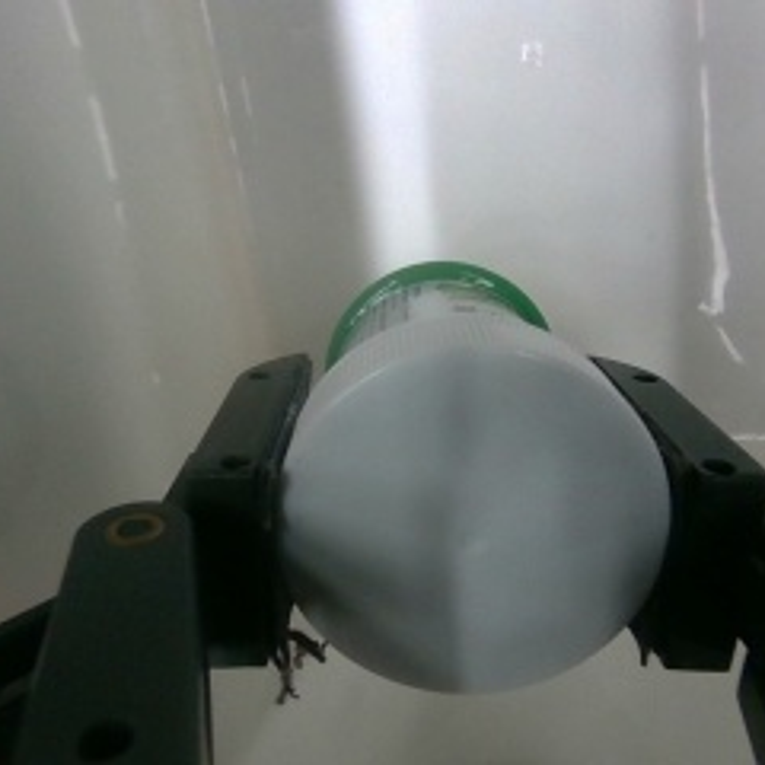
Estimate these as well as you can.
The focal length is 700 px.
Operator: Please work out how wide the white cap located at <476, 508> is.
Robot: From the image, the width of the white cap located at <476, 508> is estimated at 4.2 cm.
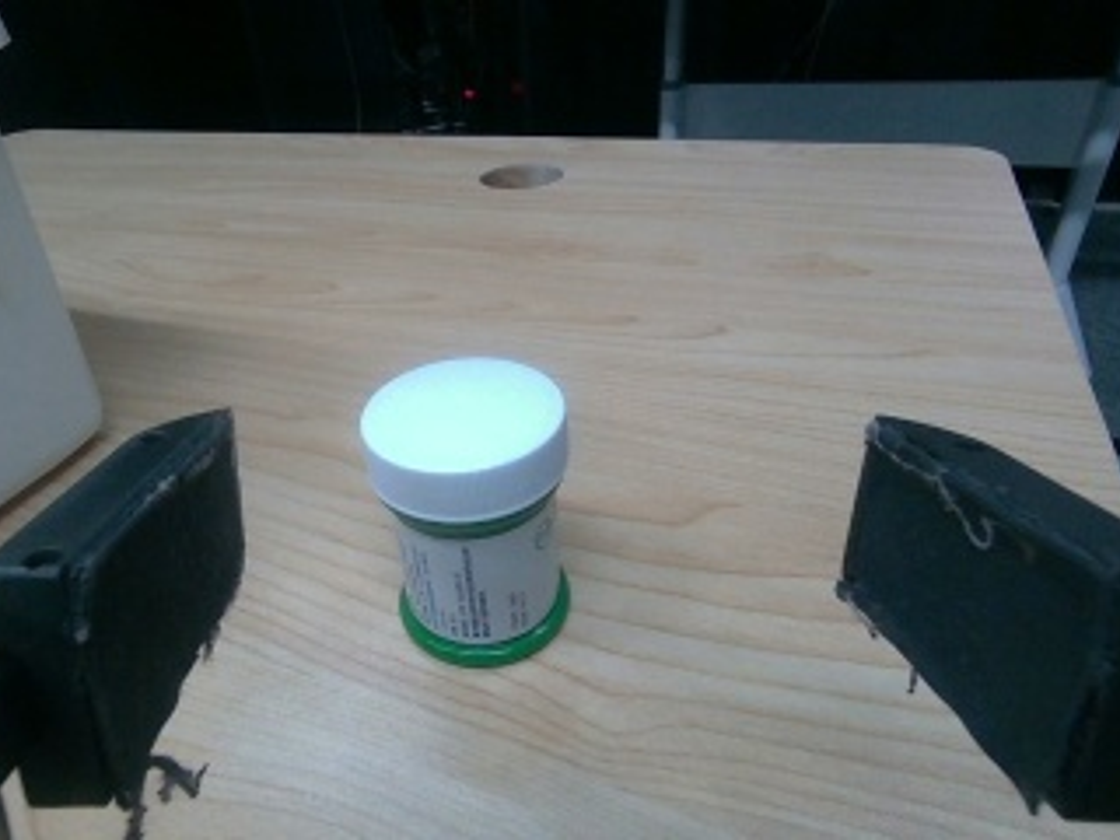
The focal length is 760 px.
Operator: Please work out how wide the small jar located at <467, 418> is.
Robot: From the image, the width of the small jar located at <467, 418> is estimated at 3.2 cm.
